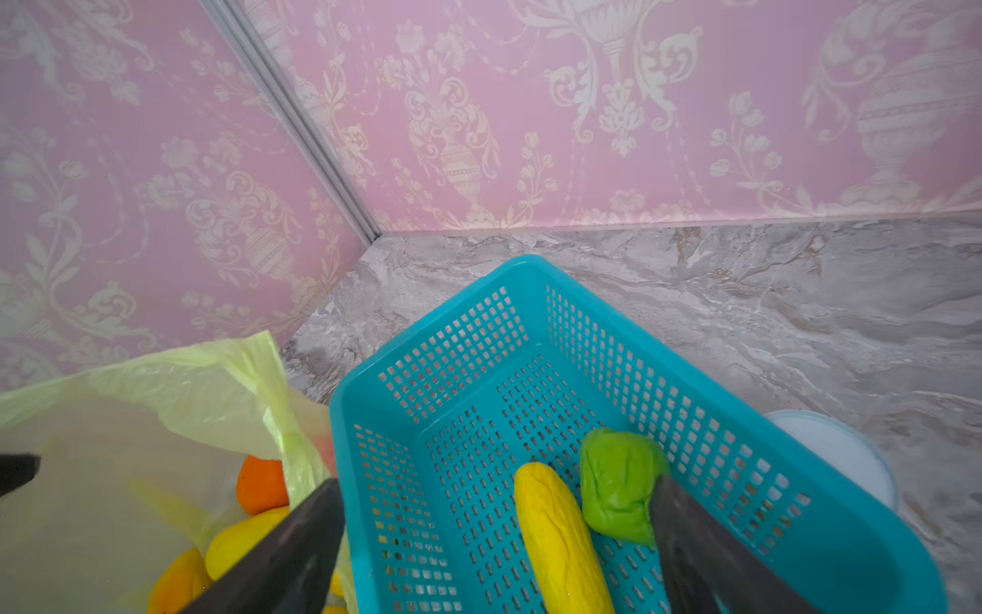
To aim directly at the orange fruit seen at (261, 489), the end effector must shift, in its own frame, down.
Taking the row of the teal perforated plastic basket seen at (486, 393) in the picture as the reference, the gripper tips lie below it.
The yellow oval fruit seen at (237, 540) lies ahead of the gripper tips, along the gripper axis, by 0.15m.
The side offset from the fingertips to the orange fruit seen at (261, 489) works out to 0.25m left.
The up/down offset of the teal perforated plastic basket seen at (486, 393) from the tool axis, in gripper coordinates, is 0.19m down.
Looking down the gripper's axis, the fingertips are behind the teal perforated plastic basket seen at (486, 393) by 0.26m.
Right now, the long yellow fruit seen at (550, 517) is 0.20m from the gripper tips.
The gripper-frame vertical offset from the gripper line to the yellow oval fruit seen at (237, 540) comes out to 0.27m down.
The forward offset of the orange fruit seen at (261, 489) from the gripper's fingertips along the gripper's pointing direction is 0.18m.
